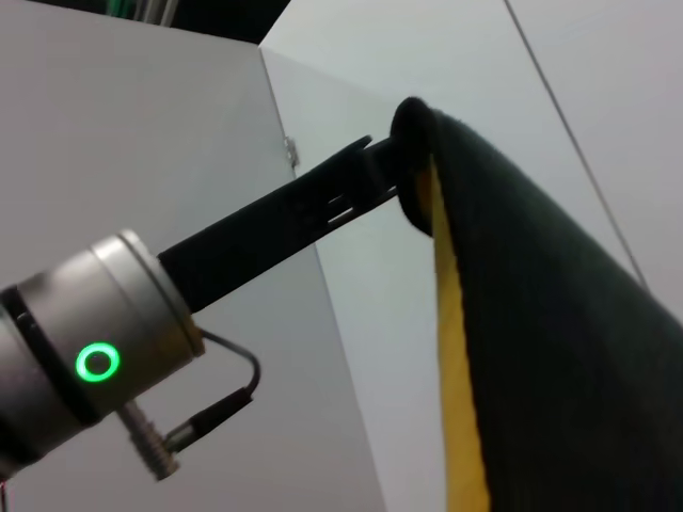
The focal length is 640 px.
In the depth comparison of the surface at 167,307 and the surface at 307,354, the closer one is the surface at 167,307.
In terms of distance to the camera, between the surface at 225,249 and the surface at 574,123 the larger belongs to the surface at 574,123.
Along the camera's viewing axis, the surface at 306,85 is eighty-nine centimetres out.
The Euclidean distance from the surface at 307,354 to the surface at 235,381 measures ten centimetres.
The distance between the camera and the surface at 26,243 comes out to sixty-five centimetres.
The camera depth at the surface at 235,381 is seventy-one centimetres.
